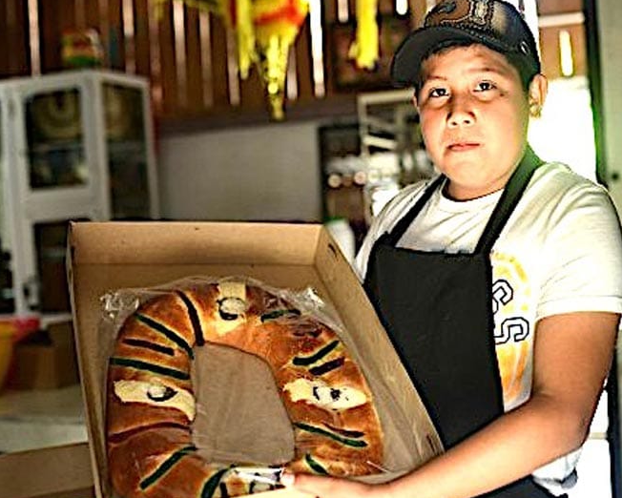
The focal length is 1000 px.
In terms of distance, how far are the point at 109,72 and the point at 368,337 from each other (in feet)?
14.3

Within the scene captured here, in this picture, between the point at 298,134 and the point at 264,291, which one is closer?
the point at 264,291

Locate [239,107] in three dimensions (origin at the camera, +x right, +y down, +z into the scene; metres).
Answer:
(-0.38, -0.75, 5.35)

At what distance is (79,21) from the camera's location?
5867mm

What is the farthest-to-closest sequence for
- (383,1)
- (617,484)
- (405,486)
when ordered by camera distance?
(383,1) → (617,484) → (405,486)

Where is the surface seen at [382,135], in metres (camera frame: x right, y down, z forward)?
(0.34, -0.54, 4.80)

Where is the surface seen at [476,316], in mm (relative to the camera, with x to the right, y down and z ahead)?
(204, 83, 1232)

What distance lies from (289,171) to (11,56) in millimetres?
2051

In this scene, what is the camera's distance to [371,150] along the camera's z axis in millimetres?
4815

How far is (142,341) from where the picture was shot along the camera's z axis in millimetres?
1138

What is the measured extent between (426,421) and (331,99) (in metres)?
4.01

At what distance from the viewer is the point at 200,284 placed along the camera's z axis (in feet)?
4.07

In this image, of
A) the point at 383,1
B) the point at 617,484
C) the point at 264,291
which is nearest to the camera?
the point at 264,291

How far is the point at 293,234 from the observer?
1.31 meters

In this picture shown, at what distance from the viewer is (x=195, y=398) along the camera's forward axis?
1.12m

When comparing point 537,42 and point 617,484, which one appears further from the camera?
point 617,484

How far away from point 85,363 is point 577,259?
1.87ft

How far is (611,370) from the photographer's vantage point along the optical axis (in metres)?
1.89

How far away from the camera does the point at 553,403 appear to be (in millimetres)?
1089

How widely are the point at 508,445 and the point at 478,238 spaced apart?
0.32m

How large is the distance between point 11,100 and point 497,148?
467 cm

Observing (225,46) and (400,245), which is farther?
(225,46)

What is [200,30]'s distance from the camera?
5.46m
